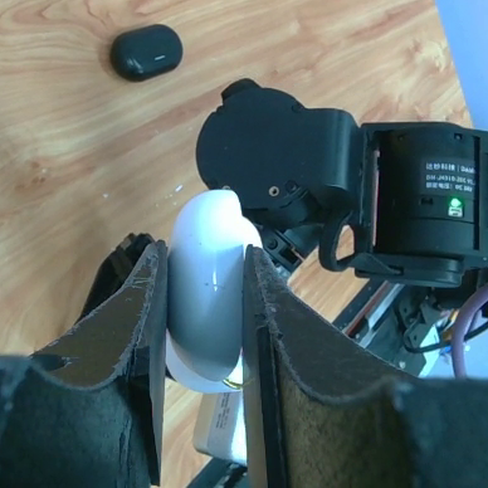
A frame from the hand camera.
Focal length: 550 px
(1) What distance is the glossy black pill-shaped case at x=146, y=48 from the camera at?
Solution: Around 16.5 in
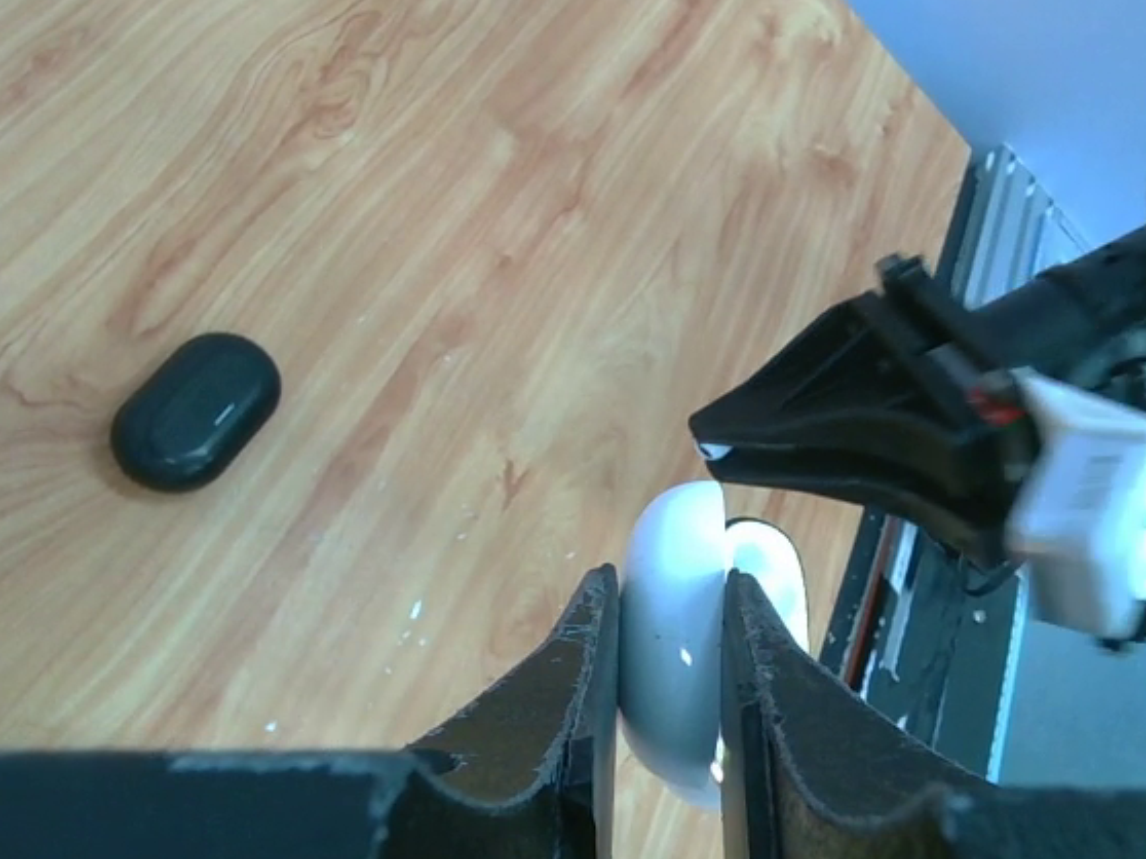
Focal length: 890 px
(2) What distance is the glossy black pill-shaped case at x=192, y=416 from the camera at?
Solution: Around 12.3 in
